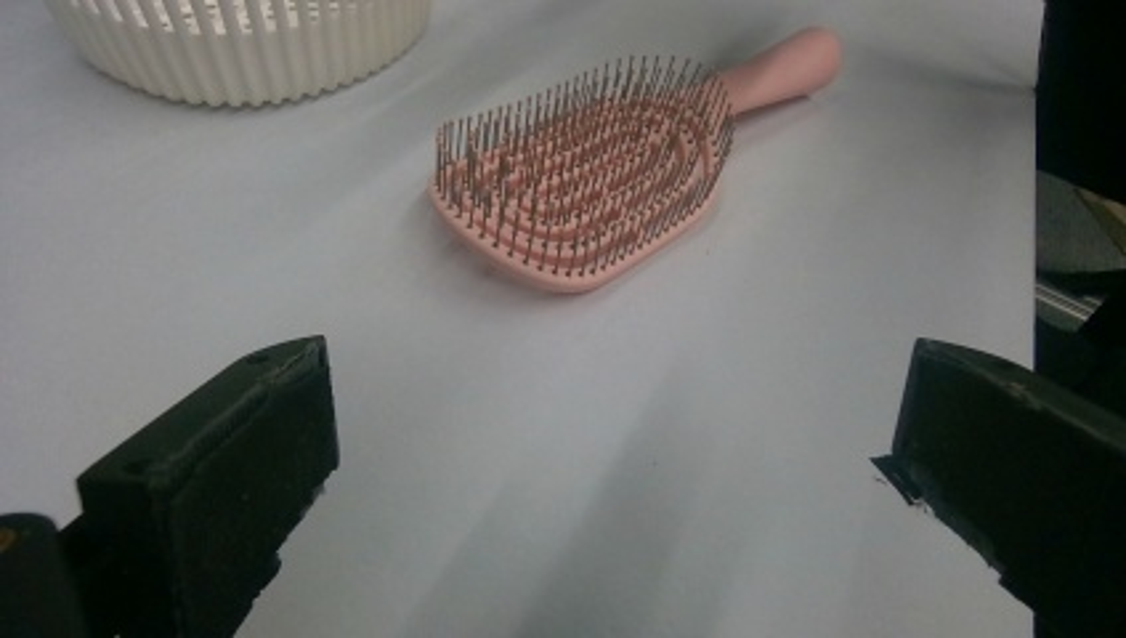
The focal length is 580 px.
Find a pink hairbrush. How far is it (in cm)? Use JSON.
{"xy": [577, 176], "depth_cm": 21.3}
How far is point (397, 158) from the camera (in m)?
0.221
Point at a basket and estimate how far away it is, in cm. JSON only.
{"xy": [205, 51], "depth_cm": 19.6}
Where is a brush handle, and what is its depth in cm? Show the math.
Position in the image: (792, 70)
Edges: (771, 49), (795, 96)
Size in pixels = √((795 - 771)² + (96 - 49)²) = 53 px
Real size ≈ 2.4 cm
Distance from the camera = focal length · real size / size in pixels = 580 · 2.4 / 53 = 26.3 cm
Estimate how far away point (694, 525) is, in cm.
15.4
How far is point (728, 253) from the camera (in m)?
0.219
